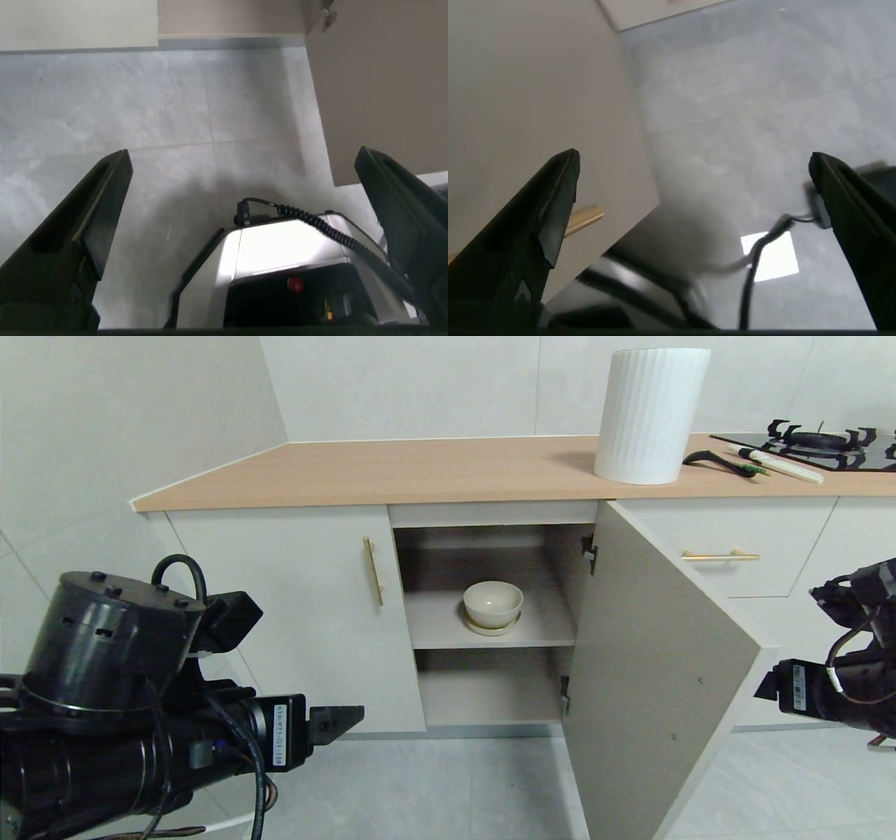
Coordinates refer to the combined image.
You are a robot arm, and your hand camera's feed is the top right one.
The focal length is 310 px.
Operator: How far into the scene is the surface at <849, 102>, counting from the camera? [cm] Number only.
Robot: 70.8
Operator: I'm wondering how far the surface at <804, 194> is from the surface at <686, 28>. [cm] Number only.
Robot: 49.5
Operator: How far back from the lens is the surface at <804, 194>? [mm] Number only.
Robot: 727
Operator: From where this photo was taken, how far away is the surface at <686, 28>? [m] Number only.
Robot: 0.745
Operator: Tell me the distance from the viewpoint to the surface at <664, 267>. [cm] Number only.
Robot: 76.9
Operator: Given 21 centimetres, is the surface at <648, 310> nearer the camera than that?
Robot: no
